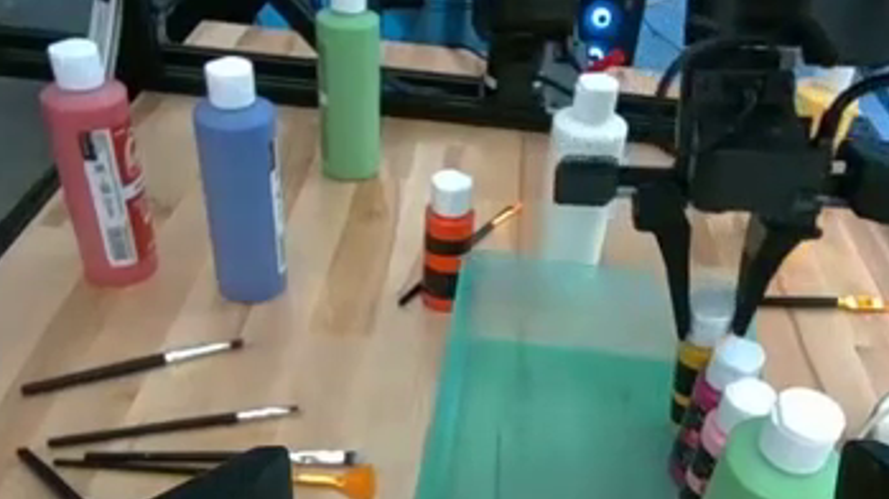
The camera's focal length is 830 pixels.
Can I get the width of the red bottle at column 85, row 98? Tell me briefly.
It's about 4.7 cm across.

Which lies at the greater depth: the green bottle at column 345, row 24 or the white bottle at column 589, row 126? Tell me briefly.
The green bottle lies farther out.

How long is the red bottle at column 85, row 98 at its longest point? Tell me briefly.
Best guess, 16.4 cm.

